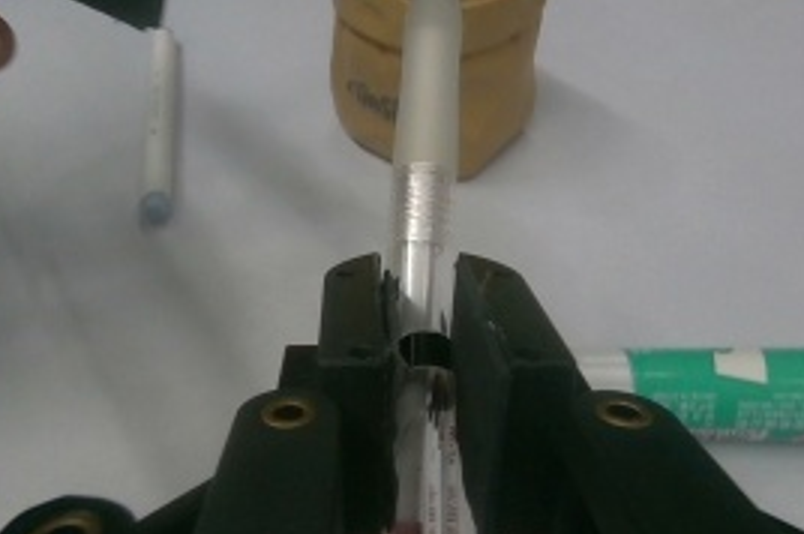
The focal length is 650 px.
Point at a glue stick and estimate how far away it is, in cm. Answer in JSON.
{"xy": [745, 394], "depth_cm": 16.8}
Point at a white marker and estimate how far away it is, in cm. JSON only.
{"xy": [160, 103], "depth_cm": 31.1}
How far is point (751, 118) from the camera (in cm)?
27.2
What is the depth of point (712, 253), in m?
0.228
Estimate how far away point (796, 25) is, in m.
0.311
